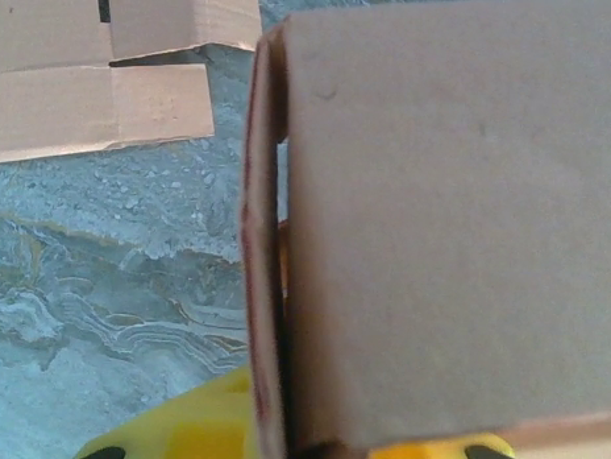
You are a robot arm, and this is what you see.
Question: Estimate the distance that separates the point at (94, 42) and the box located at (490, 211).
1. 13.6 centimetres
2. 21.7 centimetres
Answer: 2

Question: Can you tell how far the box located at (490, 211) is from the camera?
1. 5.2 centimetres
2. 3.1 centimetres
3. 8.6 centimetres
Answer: 1

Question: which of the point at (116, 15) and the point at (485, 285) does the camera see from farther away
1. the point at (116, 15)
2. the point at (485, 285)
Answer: 1

